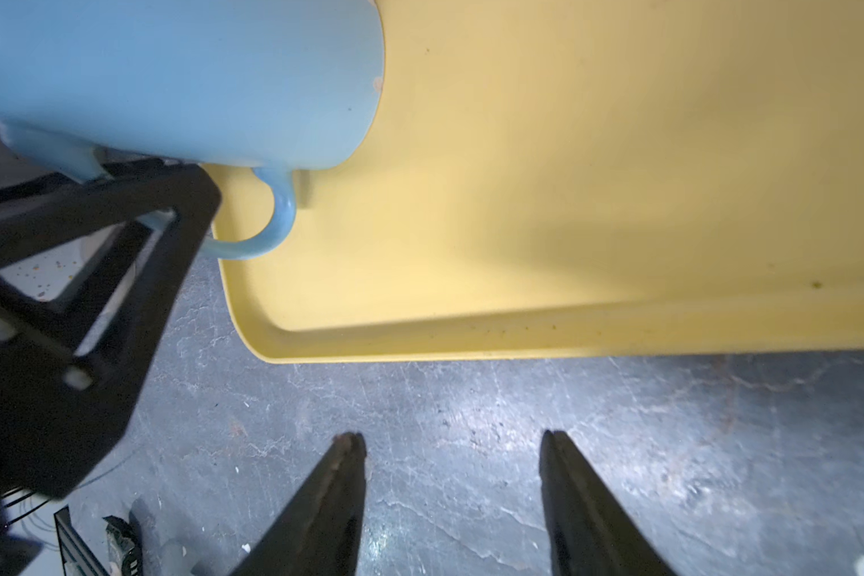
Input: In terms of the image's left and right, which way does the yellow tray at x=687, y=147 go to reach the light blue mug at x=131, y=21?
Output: left
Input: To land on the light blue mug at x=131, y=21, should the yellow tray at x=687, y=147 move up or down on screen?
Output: up
